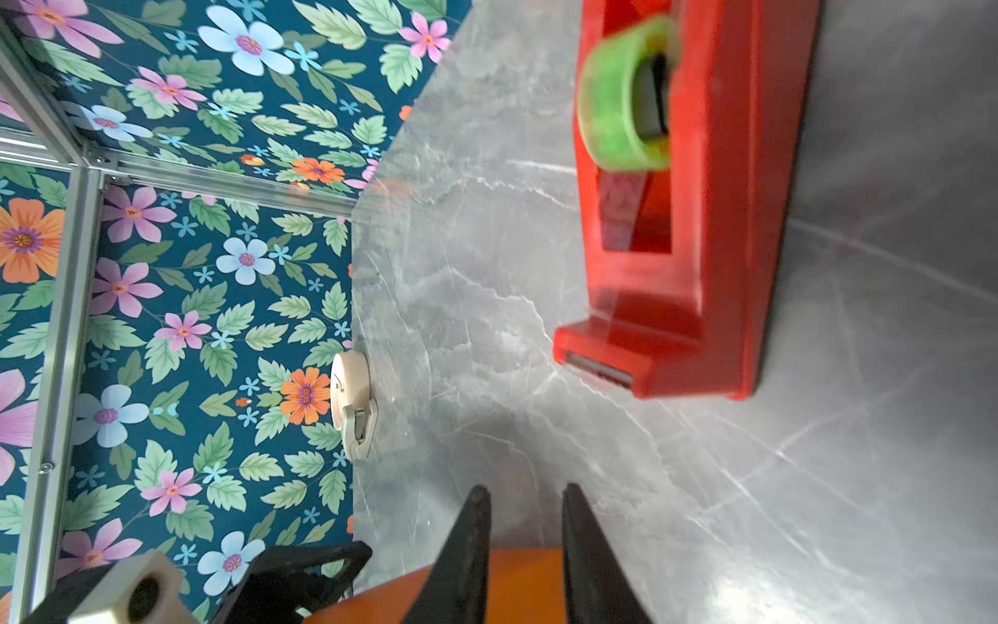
### How much more must the gripper move forward for its fingers to be level with the red tape dispenser at column 691, row 72? Report lengths in cm.
5.2

### Report the horizontal and vertical correction that brings the gripper in line with the red tape dispenser at column 691, row 72. Report lengths in cm. Positive means right and down.
(+4.8, -9.8)

